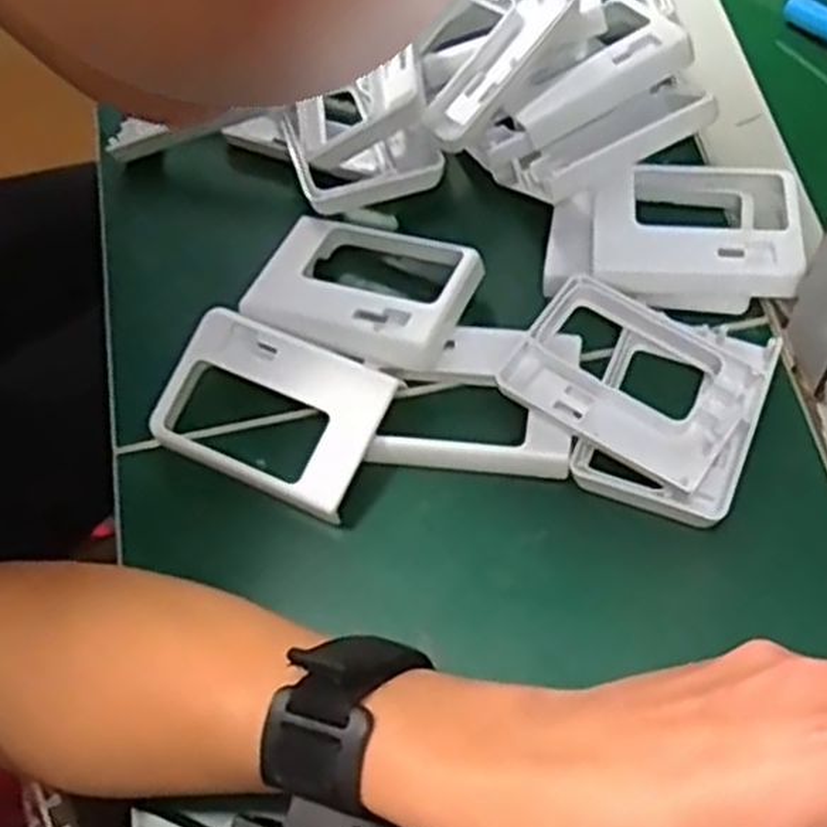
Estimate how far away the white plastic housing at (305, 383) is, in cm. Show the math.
Edges: (175, 367), (366, 451)
Actual span ≈ 8.8 cm
Apparent span = √((366 − 175)² + (451 − 367)²) = 209 px
Focal length ≈ 980 px
Distance = focal length × actual span ÷ apparent span = 980 × 8.8 ÷ 209 = 41.3 cm
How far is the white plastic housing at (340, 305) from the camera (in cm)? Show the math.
Edges: (271, 257), (459, 321)
Actual span ≈ 8.8 cm
Apparent span = √((459 − 271)² + (321 − 257)²) = 199 px
Distance = focal length × actual span ÷ apparent span = 980 × 8.8 ÷ 199 = 43.3 cm
